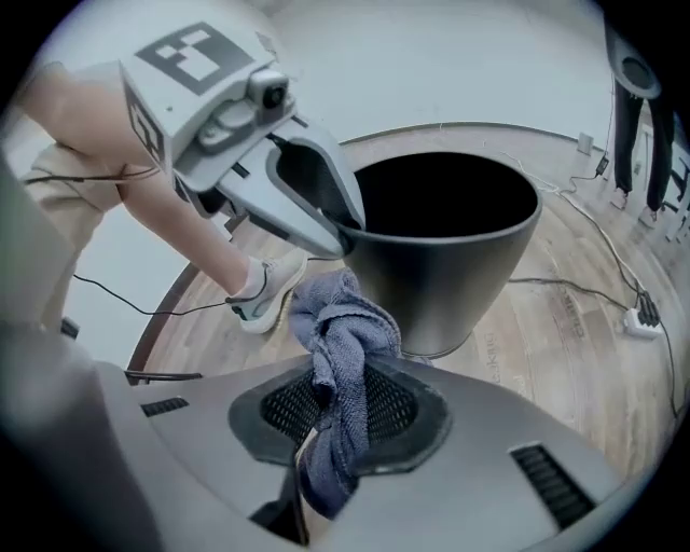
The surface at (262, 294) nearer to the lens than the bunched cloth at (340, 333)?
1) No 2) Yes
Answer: 1) No
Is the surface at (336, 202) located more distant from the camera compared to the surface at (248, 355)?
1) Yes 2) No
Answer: 2) No
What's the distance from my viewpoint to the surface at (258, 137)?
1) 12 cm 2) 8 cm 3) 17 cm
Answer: 2) 8 cm
